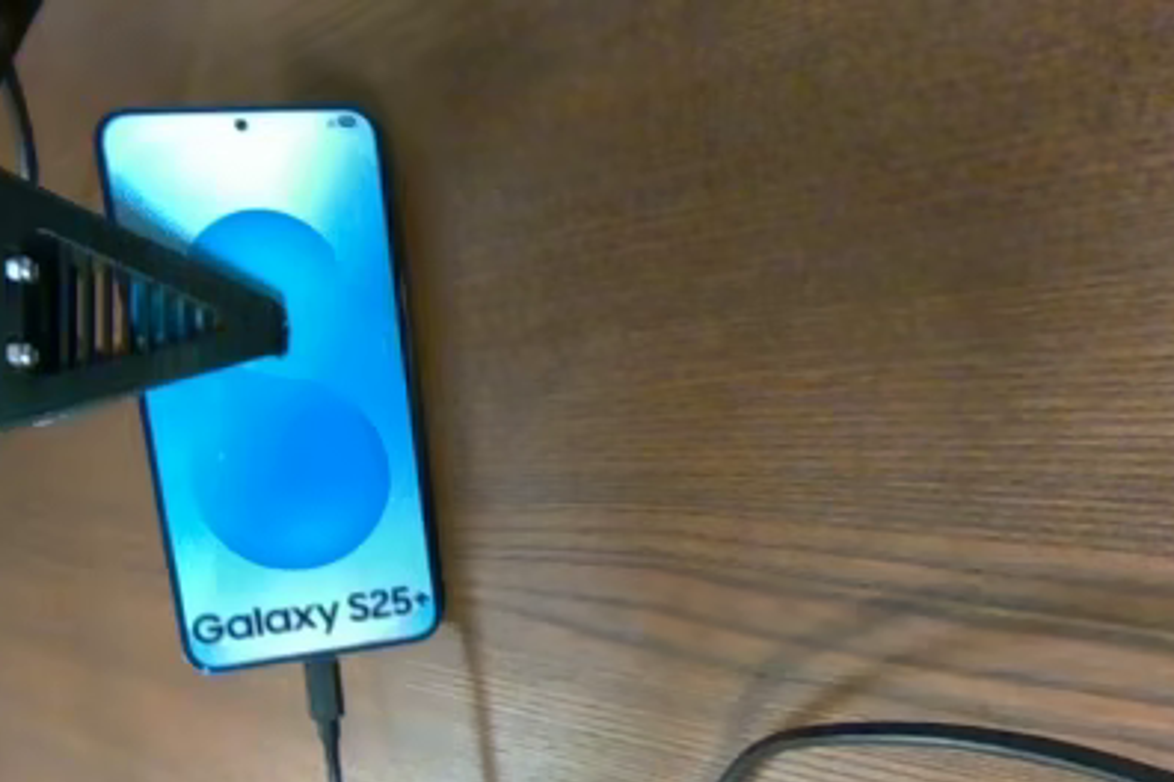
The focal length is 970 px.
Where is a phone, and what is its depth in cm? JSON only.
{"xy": [244, 182], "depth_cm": 27.3}
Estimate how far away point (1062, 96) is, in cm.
17.0
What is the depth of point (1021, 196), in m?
0.18
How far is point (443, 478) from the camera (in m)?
0.30
